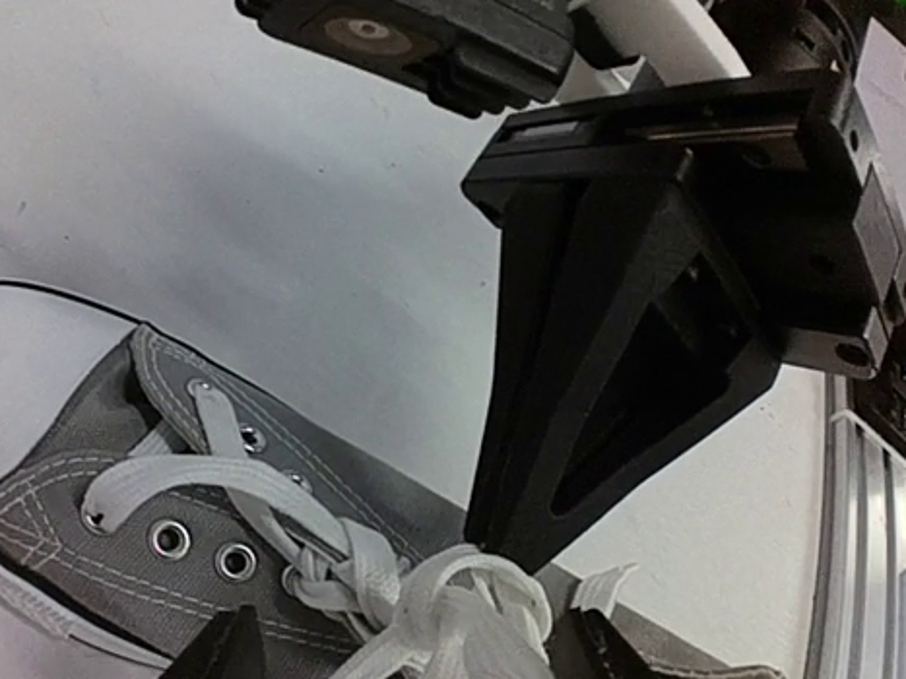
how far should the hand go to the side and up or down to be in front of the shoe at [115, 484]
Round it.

6 centimetres to the left, 0 centimetres up

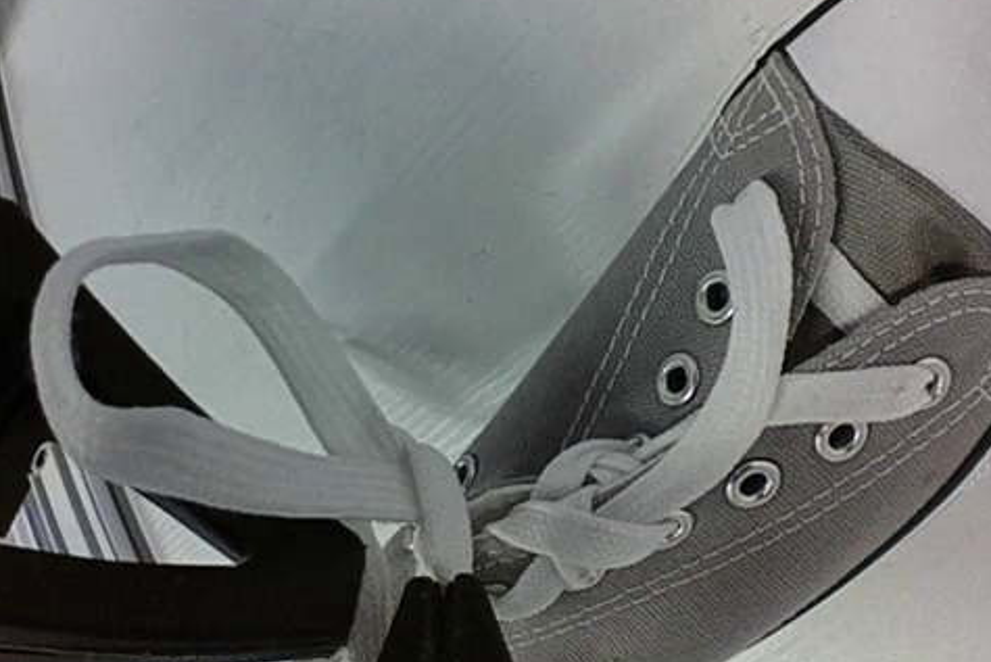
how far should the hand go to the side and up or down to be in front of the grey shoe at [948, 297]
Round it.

8 centimetres to the right, 4 centimetres up

